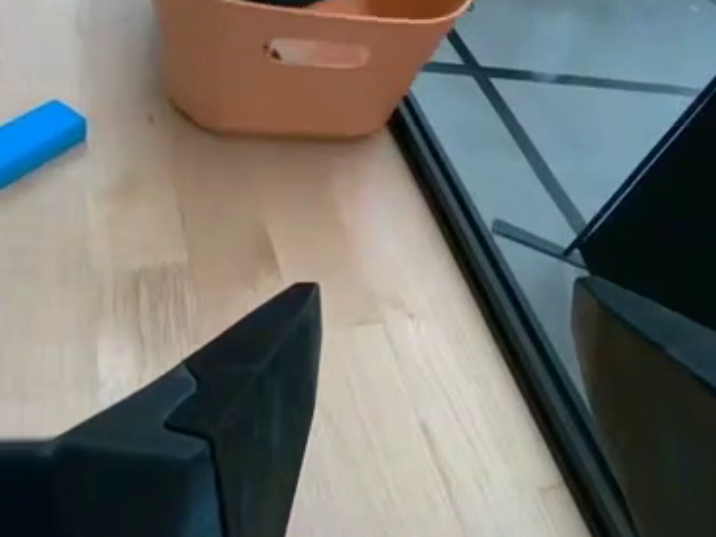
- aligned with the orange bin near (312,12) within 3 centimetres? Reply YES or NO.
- NO
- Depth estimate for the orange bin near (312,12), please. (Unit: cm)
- Approx. 33.0 centimetres
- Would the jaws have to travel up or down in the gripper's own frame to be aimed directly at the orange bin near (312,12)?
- Up
